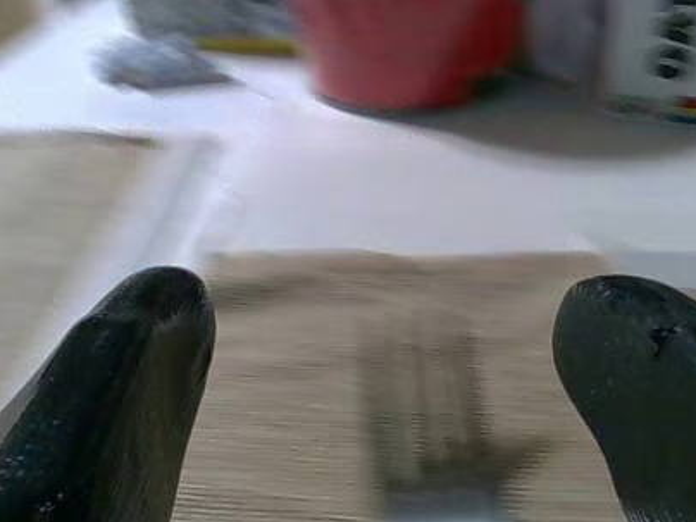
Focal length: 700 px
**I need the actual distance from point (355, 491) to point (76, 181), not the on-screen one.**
19.4 cm

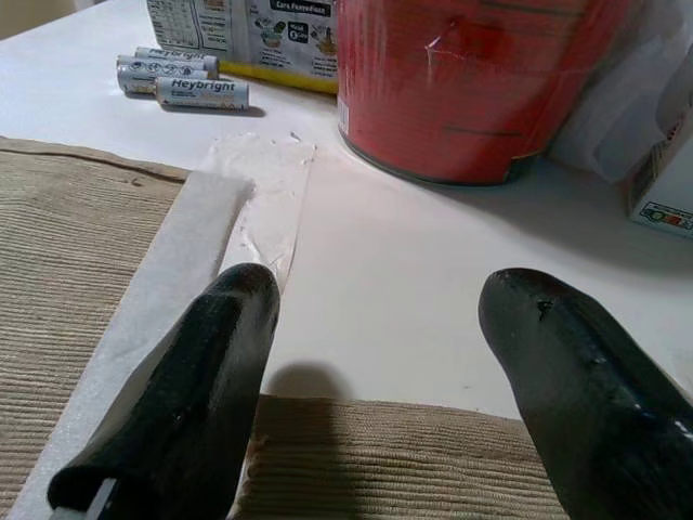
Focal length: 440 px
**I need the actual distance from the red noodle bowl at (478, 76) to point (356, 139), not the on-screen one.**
6.5 cm

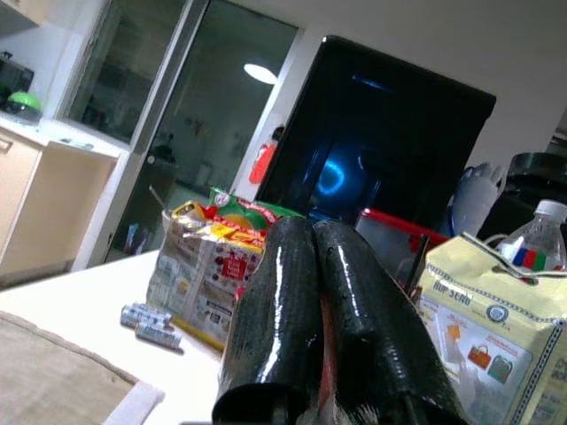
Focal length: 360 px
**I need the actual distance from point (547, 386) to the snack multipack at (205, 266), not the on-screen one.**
34.5 cm

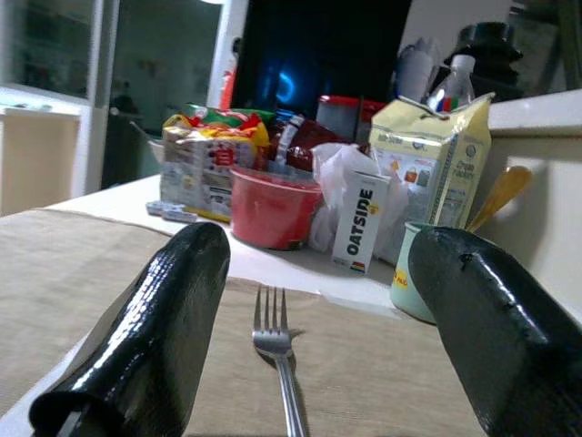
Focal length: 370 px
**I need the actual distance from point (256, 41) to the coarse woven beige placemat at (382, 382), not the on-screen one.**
74.8 cm

